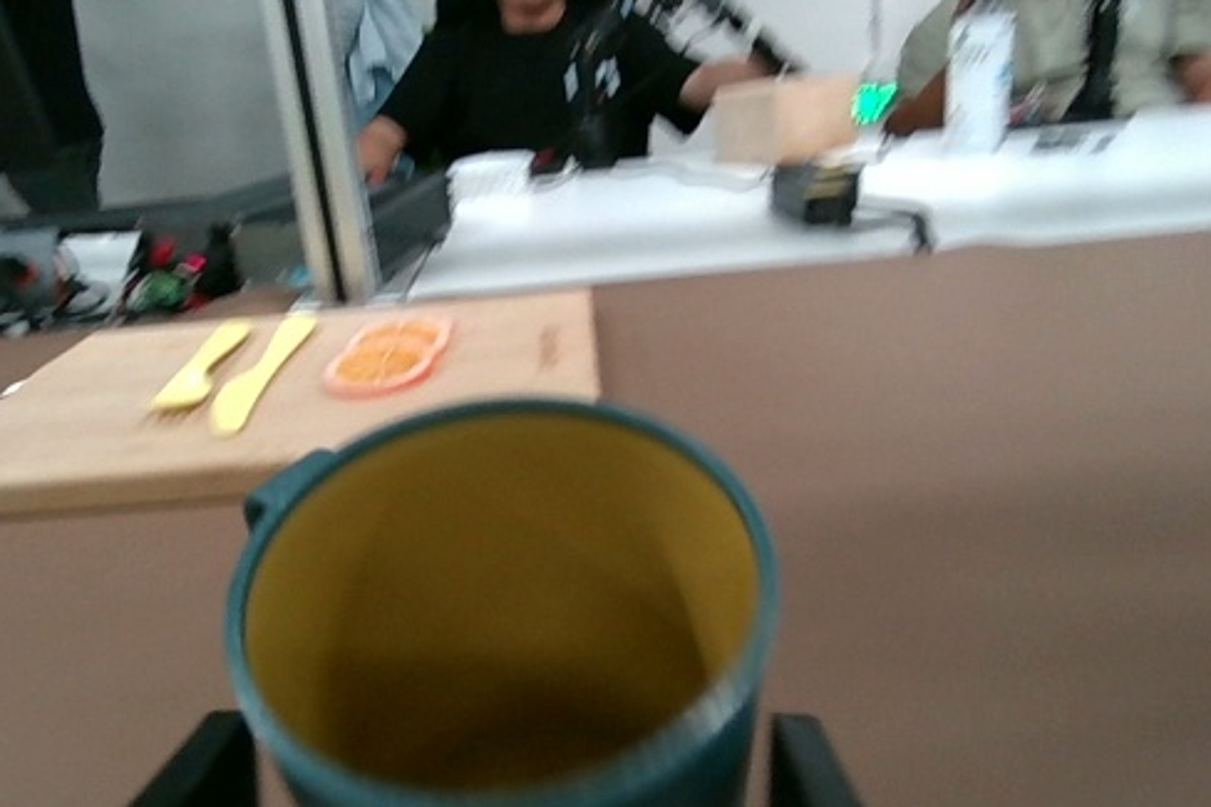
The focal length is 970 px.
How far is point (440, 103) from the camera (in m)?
1.89
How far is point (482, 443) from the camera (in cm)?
17.7
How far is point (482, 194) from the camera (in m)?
1.18
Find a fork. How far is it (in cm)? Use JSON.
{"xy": [192, 383], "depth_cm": 49.3}
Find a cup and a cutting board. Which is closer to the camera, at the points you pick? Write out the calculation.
Cup: pixel (504, 607), depth ≈ 19.4 cm
Cutting board: pixel (75, 440), depth ≈ 45.0 cm
Depths: 19.4 < 45.0
Closer to the camera: cup
